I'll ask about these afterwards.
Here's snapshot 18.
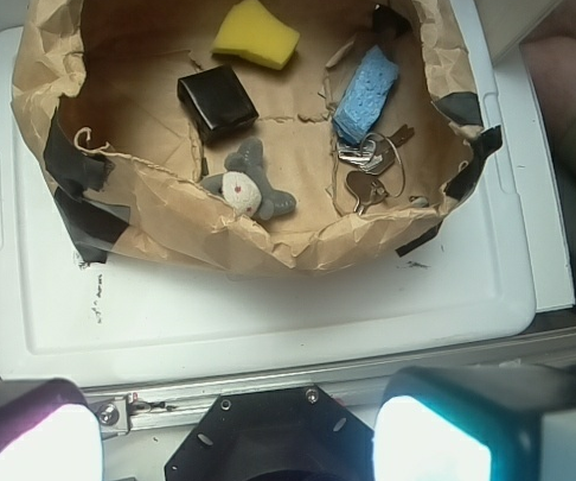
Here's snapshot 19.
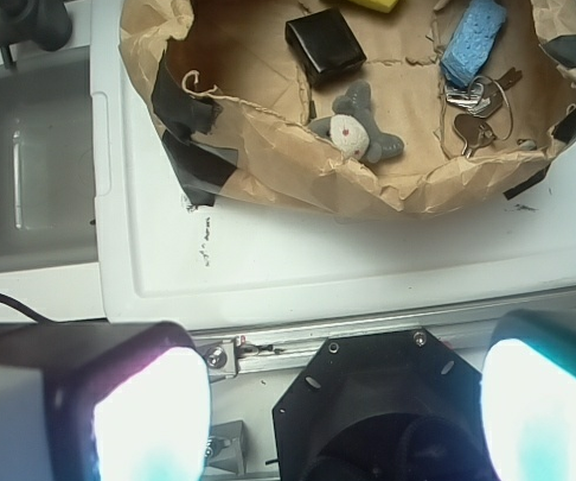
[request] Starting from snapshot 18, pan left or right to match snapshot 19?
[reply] left
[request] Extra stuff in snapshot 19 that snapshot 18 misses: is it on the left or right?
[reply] left
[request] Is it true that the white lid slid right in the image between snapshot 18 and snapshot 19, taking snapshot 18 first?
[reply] yes
